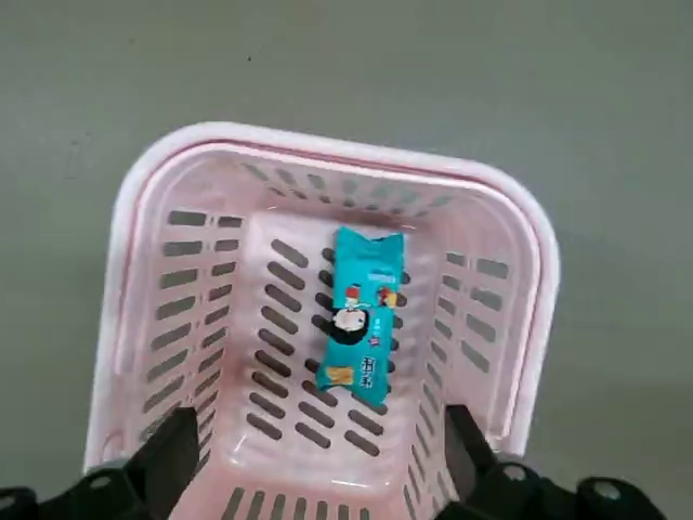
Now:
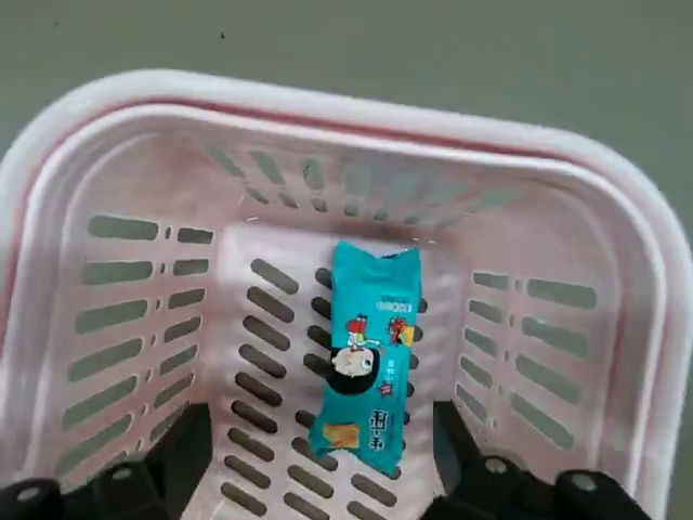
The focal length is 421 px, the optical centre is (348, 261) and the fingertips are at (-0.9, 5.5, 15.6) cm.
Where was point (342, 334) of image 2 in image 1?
[341, 298]
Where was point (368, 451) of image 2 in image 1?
[359, 387]
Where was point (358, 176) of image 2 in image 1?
[350, 185]
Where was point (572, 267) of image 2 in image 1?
[497, 250]
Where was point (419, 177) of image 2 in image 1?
[390, 187]
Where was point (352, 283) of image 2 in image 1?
[349, 259]
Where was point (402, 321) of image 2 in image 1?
[387, 289]
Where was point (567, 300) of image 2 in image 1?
[495, 273]
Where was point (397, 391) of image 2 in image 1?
[383, 343]
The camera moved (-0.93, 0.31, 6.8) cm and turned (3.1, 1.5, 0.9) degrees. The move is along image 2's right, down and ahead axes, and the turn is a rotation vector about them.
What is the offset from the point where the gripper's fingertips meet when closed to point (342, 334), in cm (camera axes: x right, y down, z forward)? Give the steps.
Match in image 1: (341, 298)
Lens distortion: small, but the point shifts too little to triangulate reliably
Depth by eye: about 23.2 cm
Right of the camera = (x - centre x) * depth / focal length = (342 - 348) * 23.2 / 421 = -0.3 cm
Down from the camera = (y - centre y) * depth / focal length = (334 - 261) * 23.2 / 421 = 4.0 cm
Offset = (right, down, depth) - fingertips = (-0.3, 4.0, 23.2) - (-0.9, 5.5, 15.6) = (0.6, -1.5, 7.6) cm
Would closing now pinch that exact spot? no
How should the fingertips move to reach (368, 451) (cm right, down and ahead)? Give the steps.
Match in image 1: (359, 387)
Lens distortion: small
Without the rotation = (359, 387) rotated by (-3.1, -1.5, -0.9) degrees = (350, 412)
Disparity in y = 412 - 451 = -39 px
Pixels from centre = 412 - 261 = 151 px
Depth = (focal length * move down - pixels from centre * move ahead) / disparity = (421 * 0.31 - 151 * 6.8) / (-39) = (130.51 - 1026.8) / (-39) = -896.29 / (-39) = 23.0 cm
Right of the camera = (x - centre x) * depth / focal length = (368 - 348) * 23.0 / 421 = 1.1 cm
Down from the camera = (y - centre y) * depth / focal length = (451 - 261) * 23.0 / 421 = 10.4 cm
Offset = (right, down, depth) - fingertips = (1.1, 10.4, 23.0) - (-0.9, 5.5, 15.6) = (2.0, 4.9, 7.4) cm
Would closing now pinch that exact spot? no
